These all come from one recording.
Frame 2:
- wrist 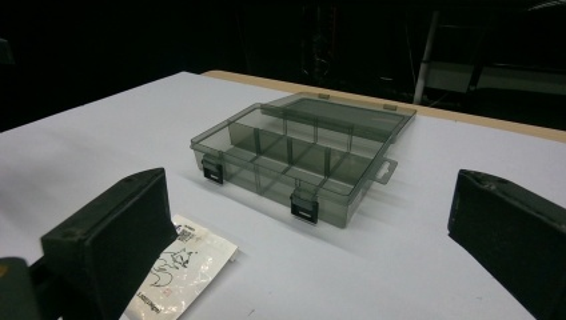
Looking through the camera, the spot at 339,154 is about 0.300 metres away.
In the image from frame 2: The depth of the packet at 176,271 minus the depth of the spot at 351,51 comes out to -1.740 metres.
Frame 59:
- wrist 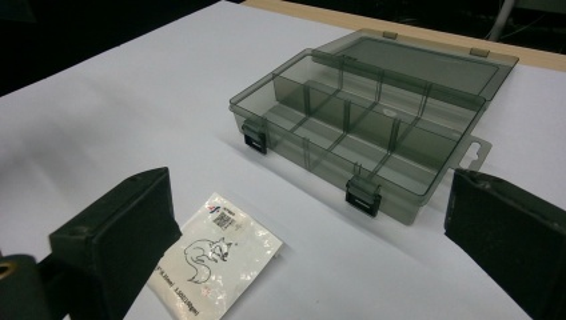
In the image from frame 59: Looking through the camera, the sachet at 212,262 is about 0.212 metres away.
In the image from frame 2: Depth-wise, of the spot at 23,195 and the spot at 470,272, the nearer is the spot at 470,272.
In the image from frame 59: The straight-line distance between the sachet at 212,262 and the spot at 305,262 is 0.067 metres.
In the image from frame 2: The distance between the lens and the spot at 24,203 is 0.315 metres.
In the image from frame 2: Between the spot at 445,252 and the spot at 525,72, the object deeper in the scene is the spot at 525,72.
